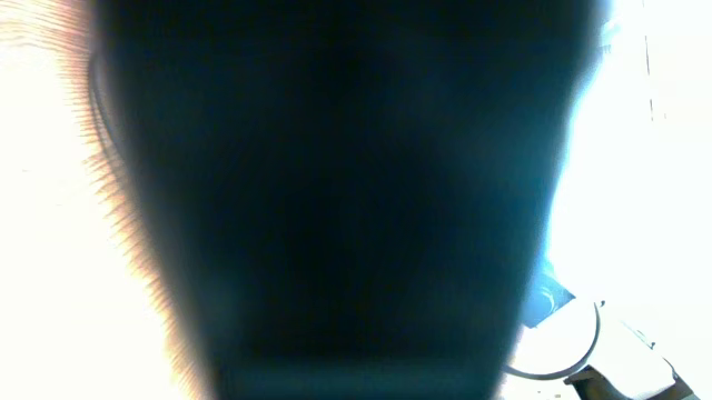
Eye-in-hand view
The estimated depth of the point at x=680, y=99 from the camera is 81 centimetres.
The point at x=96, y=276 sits 27 centimetres from the camera.
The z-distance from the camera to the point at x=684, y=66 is 80 centimetres.
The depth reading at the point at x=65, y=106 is 29 centimetres.
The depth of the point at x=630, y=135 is 85 centimetres.
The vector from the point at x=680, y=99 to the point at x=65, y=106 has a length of 111 centimetres.
